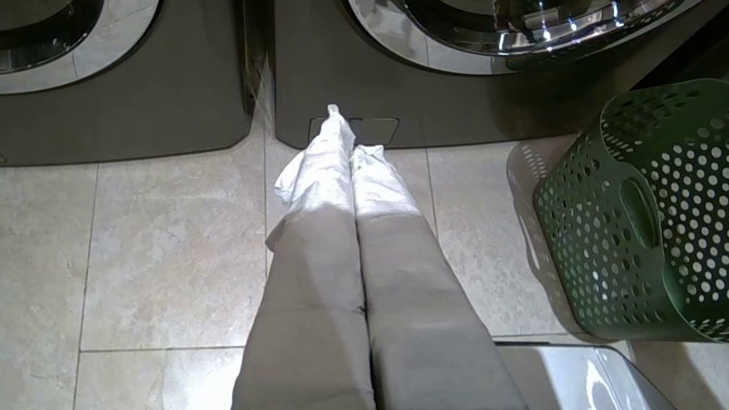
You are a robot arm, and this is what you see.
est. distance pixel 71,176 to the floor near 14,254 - 184 millimetres
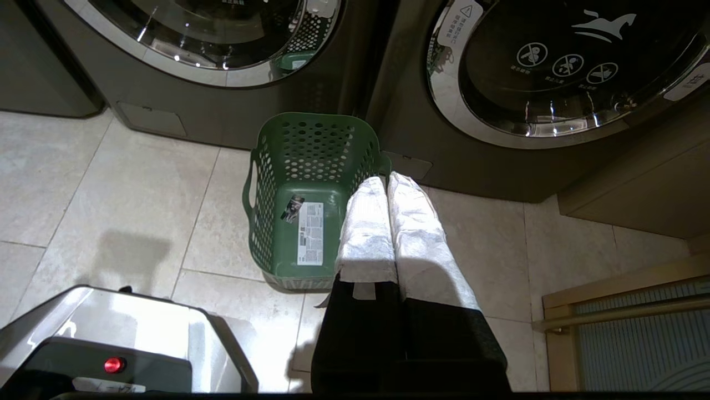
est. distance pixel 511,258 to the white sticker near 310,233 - 631 millimetres
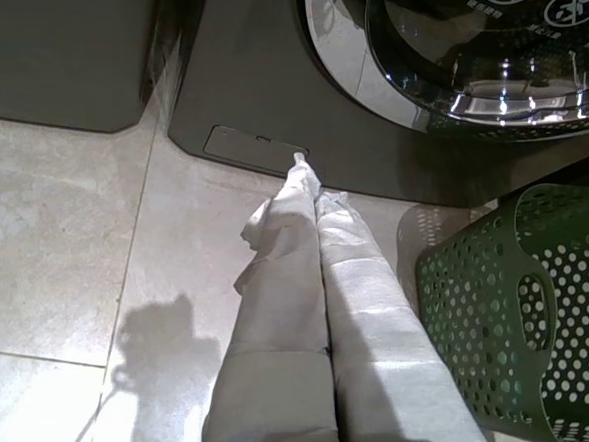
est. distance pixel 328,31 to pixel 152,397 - 611 millimetres
